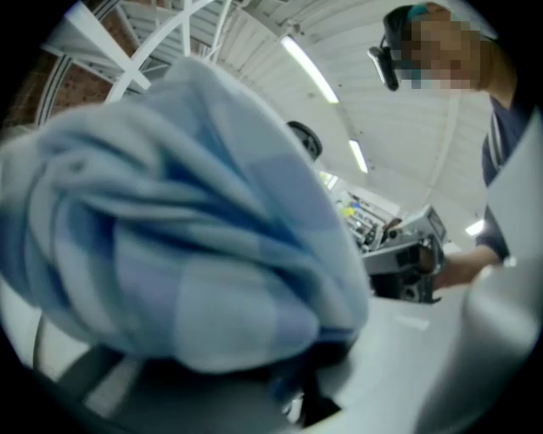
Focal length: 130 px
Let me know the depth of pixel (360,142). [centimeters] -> 245.8 cm
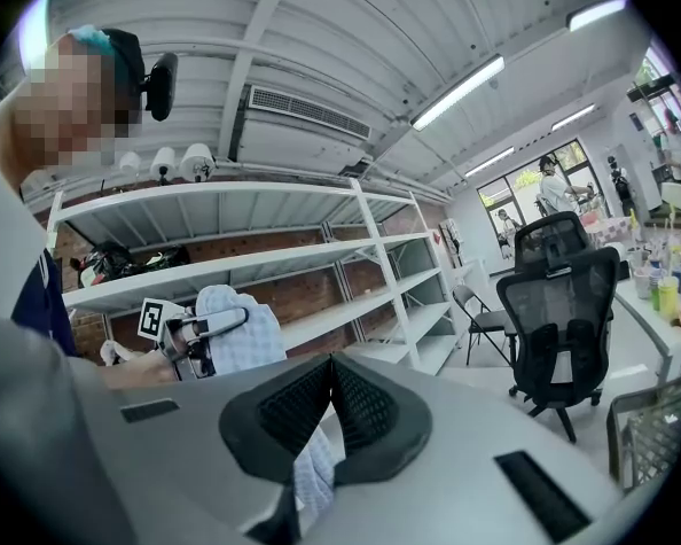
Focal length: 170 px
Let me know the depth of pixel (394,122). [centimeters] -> 131.9 cm
